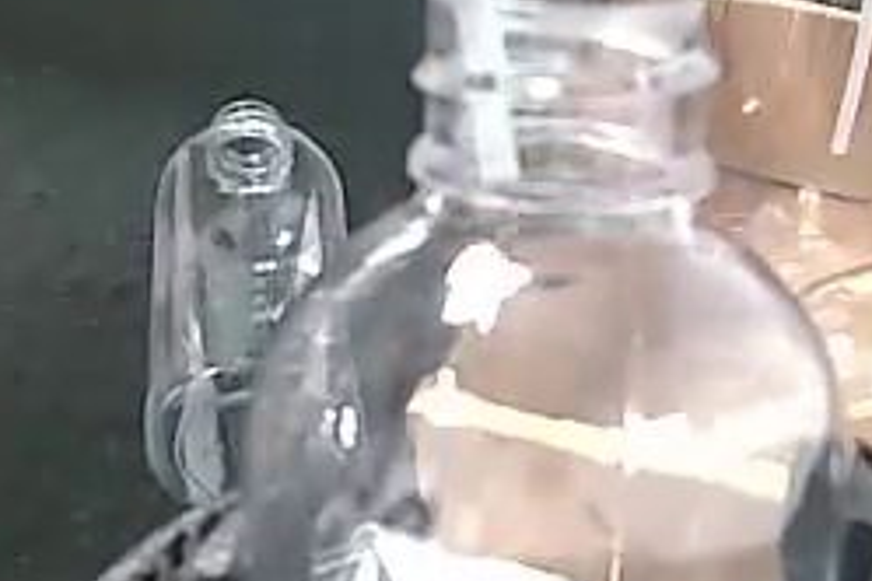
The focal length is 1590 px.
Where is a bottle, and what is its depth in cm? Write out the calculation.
Position in the image: (548, 393)
Edge pixels: (246, 528), (828, 528)
Size in pixels = 828 - 246 = 582 px
True size ≈ 4.7 cm
Depth = focal length * true size / size in pixels = 1590 * 4.7 / 582 = 12.8 cm
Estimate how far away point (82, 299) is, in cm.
34.4
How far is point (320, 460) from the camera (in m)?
0.13
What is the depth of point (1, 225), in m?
0.36
